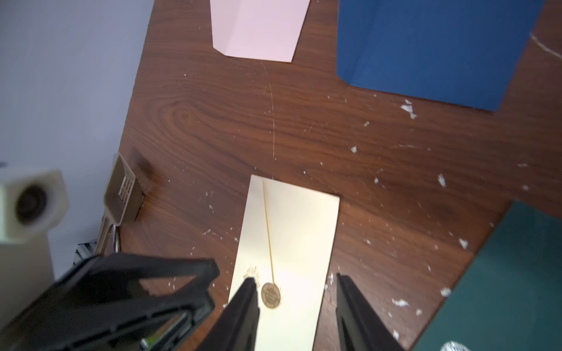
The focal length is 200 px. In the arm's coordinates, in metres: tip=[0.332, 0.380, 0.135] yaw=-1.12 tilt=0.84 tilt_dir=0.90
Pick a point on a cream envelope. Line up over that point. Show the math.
Cream envelope: at (301, 210)
Where the gripper would land: (339, 261)
Error right in the picture ≈ -0.038 m
Error up in the picture ≈ 0.047 m
Picture right, in the arm's axes = (cos(yaw), sin(yaw)) = (cos(-1.12), sin(-1.12)) = (0.436, -0.900)
Picture up, in the arm's axes = (-sin(yaw), cos(yaw)) = (0.900, 0.436)
Move = error right × picture right + error up × picture up = -0.038 × (0.436, -0.900) + 0.047 × (0.900, 0.436) = (0.026, 0.055) m
New position = tip + move = (0.332, 0.380) + (0.026, 0.055) = (0.358, 0.435) m
Length of the move = √(0.026² + 0.055²) = 0.061 m
Lined up before moving (within 0.02 m)? 0.061 ≥ 0.02, so no
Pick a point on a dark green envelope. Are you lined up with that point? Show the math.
Dark green envelope: at (500, 311)
Where the gripper would land: (339, 261)
Error right in the picture ≈ 0.110 m
Error up in the picture ≈ -0.025 m
Picture right, in the arm's axes = (cos(yaw), sin(yaw)) = (cos(-1.12), sin(-1.12)) = (0.436, -0.900)
Picture up, in the arm's axes = (-sin(yaw), cos(yaw)) = (0.900, 0.436)
Move = error right × picture right + error up × picture up = 0.110 × (0.436, -0.900) + (-0.025) × (0.900, 0.436) = (0.025, -0.110) m
New position = tip + move = (0.332, 0.380) + (0.025, -0.110) = (0.357, 0.270) m
Length of the move = √(0.025² + (-0.110)²) = 0.113 m
Lined up (within 0.02 m)? 0.113 ≥ 0.02, so no
